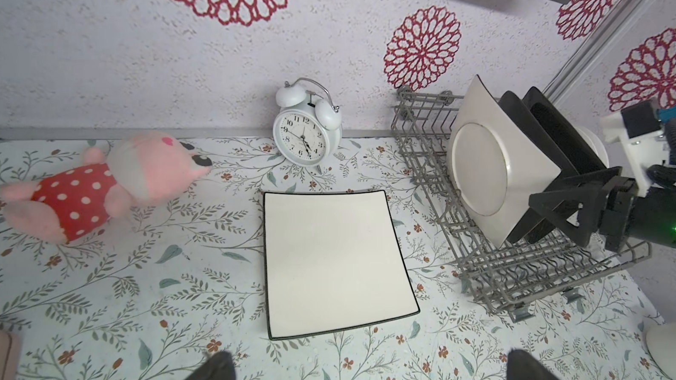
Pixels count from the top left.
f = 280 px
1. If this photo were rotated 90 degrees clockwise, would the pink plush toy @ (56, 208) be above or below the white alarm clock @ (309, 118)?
above
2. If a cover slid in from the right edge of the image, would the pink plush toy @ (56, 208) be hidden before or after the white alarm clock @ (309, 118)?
after
